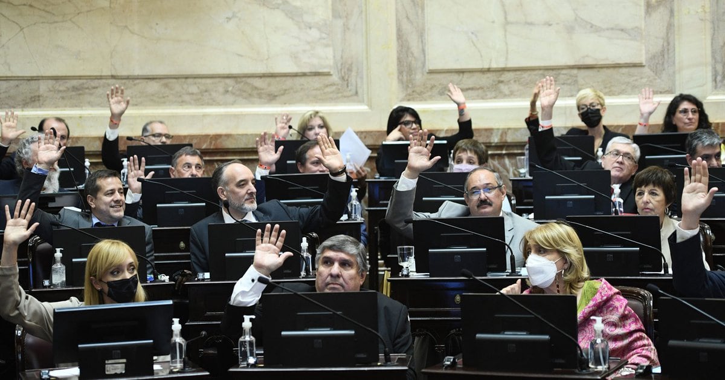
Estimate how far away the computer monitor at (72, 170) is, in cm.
1503.1
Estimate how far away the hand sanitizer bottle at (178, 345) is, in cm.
787.1
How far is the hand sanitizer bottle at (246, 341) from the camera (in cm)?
785.9
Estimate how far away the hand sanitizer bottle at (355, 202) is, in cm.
1358.6
